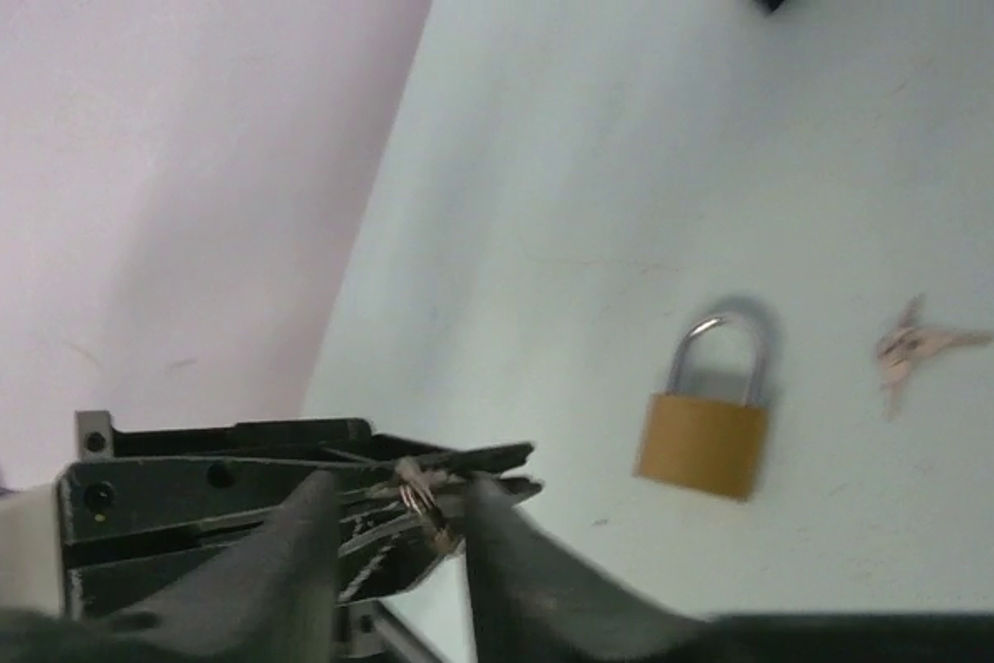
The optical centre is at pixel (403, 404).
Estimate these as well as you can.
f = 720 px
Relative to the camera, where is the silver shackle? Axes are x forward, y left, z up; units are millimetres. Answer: (403, -180, 48)
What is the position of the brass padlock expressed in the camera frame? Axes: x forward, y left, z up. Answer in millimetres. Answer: (383, -162, -16)
